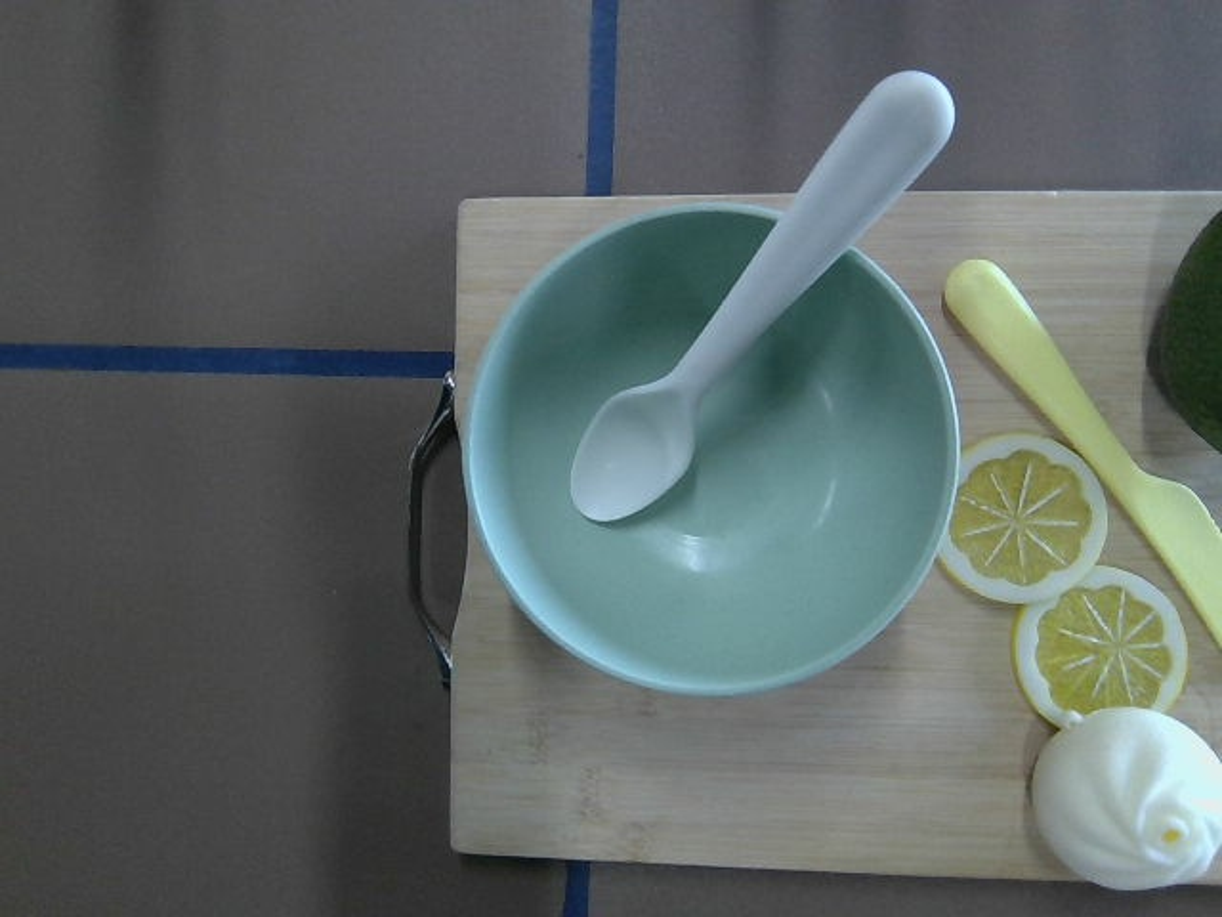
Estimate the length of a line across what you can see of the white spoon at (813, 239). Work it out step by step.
Actual size ≈ 16.1 cm
Edges: (581, 511), (945, 86)
Apparent size = √((945 − 581)² + (511 − 86)²) = 560 px
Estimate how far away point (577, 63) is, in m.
0.33
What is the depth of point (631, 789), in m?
0.32
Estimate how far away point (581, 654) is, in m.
0.24
